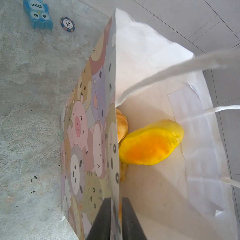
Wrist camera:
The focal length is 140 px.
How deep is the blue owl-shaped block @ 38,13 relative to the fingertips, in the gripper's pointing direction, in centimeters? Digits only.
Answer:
33.9
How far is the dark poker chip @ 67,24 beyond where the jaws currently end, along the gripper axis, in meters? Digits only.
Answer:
0.392
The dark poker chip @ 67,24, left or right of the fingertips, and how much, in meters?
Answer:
left: 0.137
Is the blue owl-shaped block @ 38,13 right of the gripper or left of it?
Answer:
left
